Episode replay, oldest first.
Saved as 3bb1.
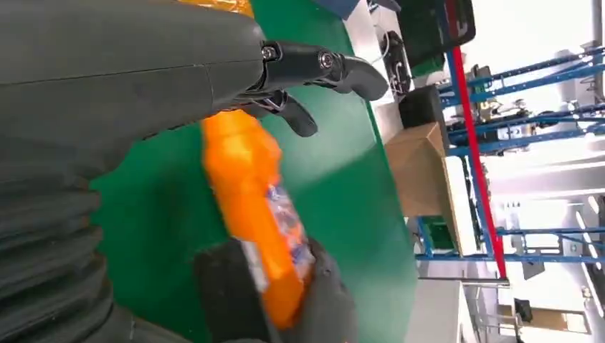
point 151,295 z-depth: 234 millimetres
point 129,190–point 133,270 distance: 60 millimetres
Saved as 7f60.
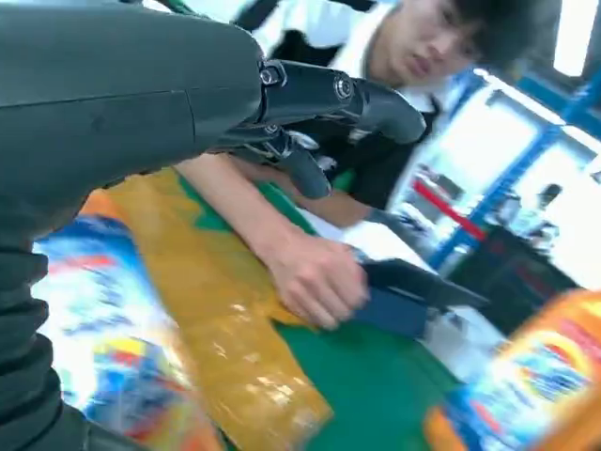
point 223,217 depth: 502 millimetres
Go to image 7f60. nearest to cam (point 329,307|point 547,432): Point 547,432
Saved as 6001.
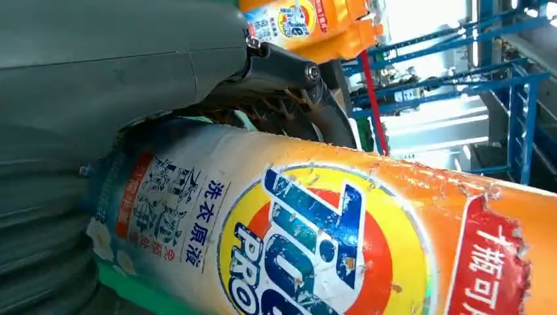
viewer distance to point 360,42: 448 millimetres
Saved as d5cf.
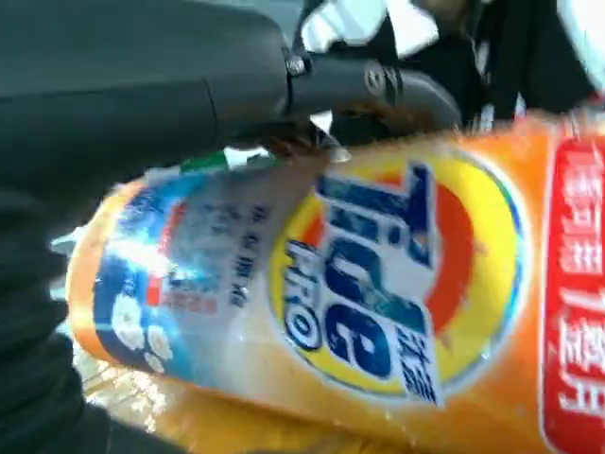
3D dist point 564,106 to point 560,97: 14 millimetres
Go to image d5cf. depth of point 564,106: 512 millimetres
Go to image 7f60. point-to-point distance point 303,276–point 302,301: 26 millimetres
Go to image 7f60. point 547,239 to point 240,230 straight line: 2323 millimetres
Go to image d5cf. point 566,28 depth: 492 millimetres
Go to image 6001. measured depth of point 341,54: 458 millimetres
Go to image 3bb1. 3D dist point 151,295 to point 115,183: 89 millimetres
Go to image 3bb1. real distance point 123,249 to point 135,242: 10 millimetres
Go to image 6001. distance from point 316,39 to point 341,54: 64 millimetres
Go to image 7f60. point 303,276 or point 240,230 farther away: Point 240,230
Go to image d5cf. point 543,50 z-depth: 502 millimetres
